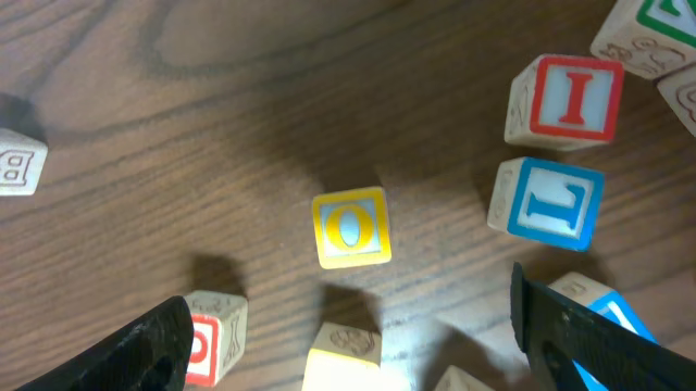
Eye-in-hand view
- A curtain is lowered over the photo from its top edge. Which of the pale block at (23, 151) or the cube at (567, 88) gets covered first?
= the cube
- From the camera's perspective, is 'to the left of the cube at (567, 88)' a wrong description of where the pale block at (23, 151) is?
= no
- Would pushing the cube at (567, 88) toward the gripper mean moving it rightward in the camera's view?
= no
